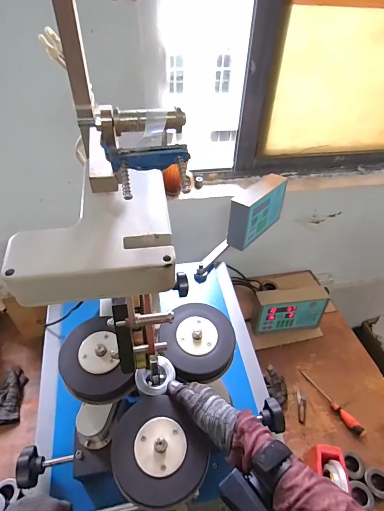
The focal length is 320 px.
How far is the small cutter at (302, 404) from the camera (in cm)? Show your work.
Opposite edges: (299, 390), (301, 424)
Actual span parallel to the image plane ≈ 9.8 cm
Span in pixels = sqrt((301 - 299)^2 + (424 - 390)^2) = 34 px
Depth = focal length * actual span / span in pixels = 320 * 9.8 / 34 = 92.2 cm
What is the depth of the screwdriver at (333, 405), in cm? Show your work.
Opposite edges: (299, 371), (364, 436)
Actual span parallel to the image plane ≈ 25.9 cm
Span in pixels = sqrt((364 - 299)^2 + (436 - 371)^2) = 92 px
Depth = focal length * actual span / span in pixels = 320 * 25.9 / 92 = 90.1 cm
